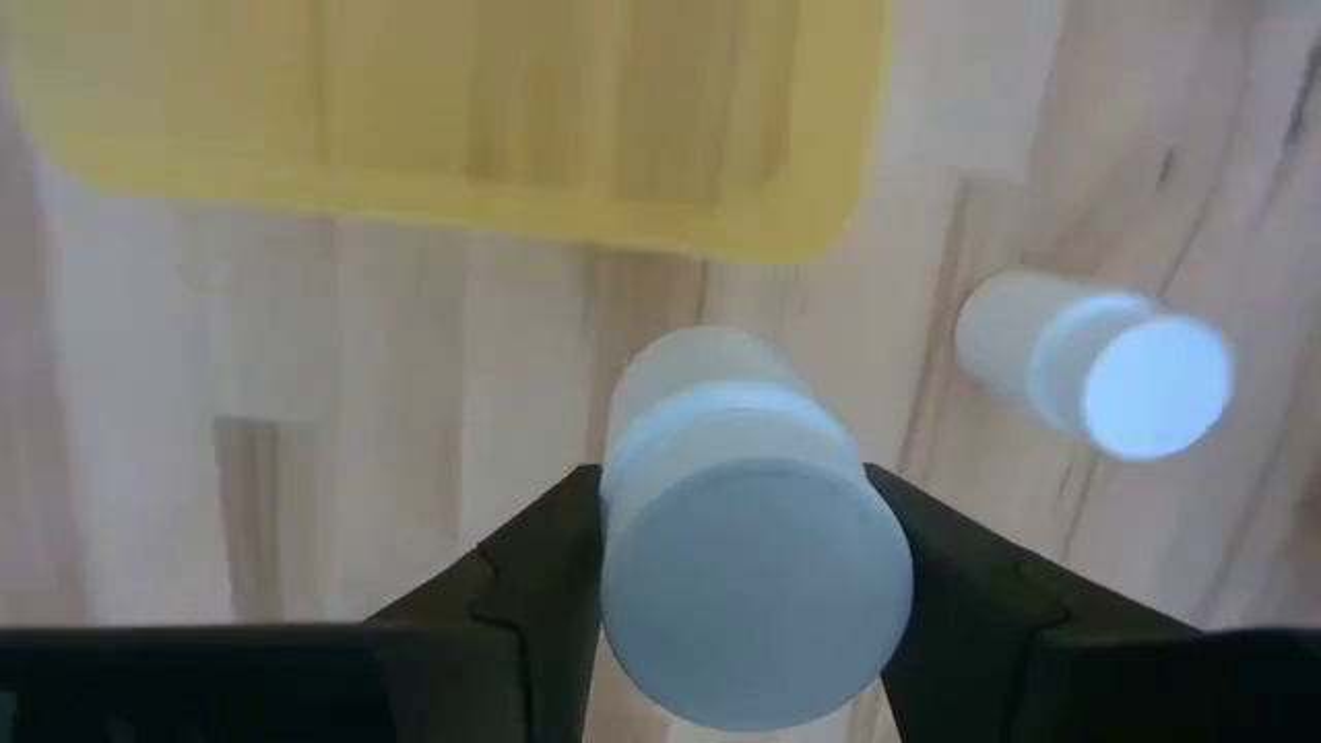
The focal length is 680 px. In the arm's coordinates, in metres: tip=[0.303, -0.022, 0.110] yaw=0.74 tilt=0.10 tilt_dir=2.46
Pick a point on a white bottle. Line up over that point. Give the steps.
White bottle: at (744, 527)
Where the gripper would land: (729, 491)
Offset right in the image ~ -0.001 m
Offset up in the image ~ 0.009 m (measured parallel to the ground, though from here the point appears below the landing spot)
Image right, in the arm's axes = (cos(yaw), sin(yaw)) = (cos(0.74), sin(0.74)) = (0.738, 0.674)
Image up, in the arm's axes = (-sin(yaw), cos(yaw)) = (-0.674, 0.738)
Move = offset right * image right + offset up * image up = -0.001 * (0.738, 0.674) + 0.009 * (-0.674, 0.738) = (-0.007, 0.006) m
Goal = tip + move = (0.303, -0.022) + (-0.007, 0.006) = (0.296, -0.016) m
Distance to move = sqrt((-0.007)**2 + 0.006**2) = 0.009 m
Lined up before the move (within 0.02 m)? 0.009 < 0.02, so yes
